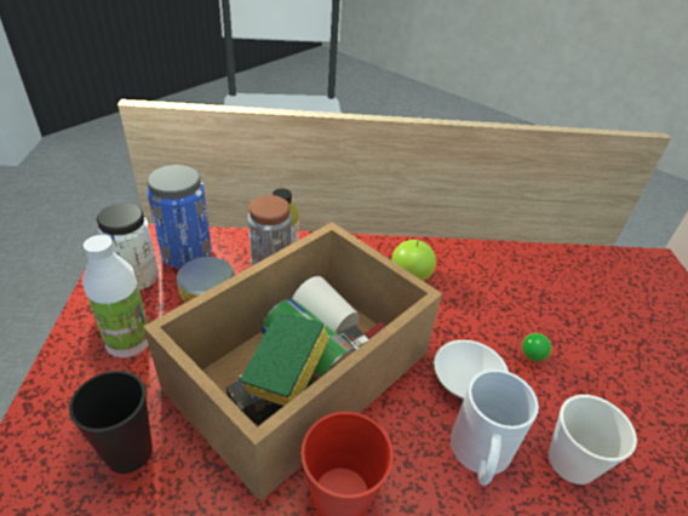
Prompt: Find the distance between the jar near (269, 227) and the camera.
Response: 74.2 cm

Prompt: Can you see whether the mug near (483, 434) or pixel (345, 121) is farther from the camera?
Response: pixel (345, 121)

Prompt: Q: distance between the cup near (110, 408) and pixel (193, 367)?
Response: 11.7 cm

Prompt: Find the depth of the cup near (110, 408).
Response: 57.6 cm

Prompt: Please tell me the depth of pixel (424, 445) as seen from the camera.
Response: 62.6 cm

Prompt: which is nearer, pixel (291, 276) or pixel (178, 353)
Response: pixel (178, 353)

Prompt: Report the depth value at pixel (686, 388).
Response: 71.8 cm

